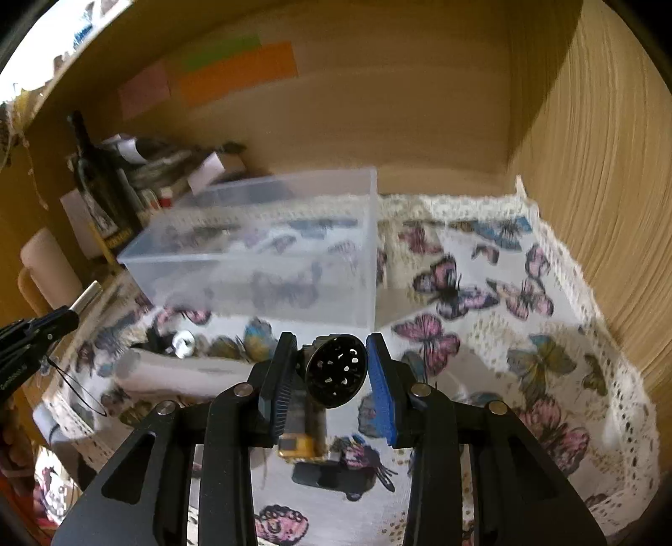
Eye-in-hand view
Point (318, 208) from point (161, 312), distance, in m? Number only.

0.241

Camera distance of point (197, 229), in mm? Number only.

354

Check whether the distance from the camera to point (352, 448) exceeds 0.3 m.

No.

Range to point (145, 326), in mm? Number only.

232

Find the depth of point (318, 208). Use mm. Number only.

349

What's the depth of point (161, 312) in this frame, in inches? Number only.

9.6

